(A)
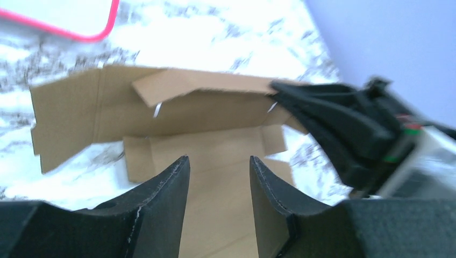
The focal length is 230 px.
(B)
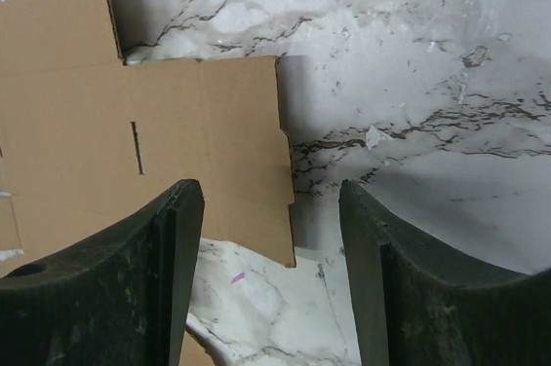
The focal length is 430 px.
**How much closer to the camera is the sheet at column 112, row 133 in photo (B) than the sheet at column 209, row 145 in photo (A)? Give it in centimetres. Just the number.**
7.0

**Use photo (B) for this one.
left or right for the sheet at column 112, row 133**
left

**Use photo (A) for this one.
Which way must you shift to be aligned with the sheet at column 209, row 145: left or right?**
left

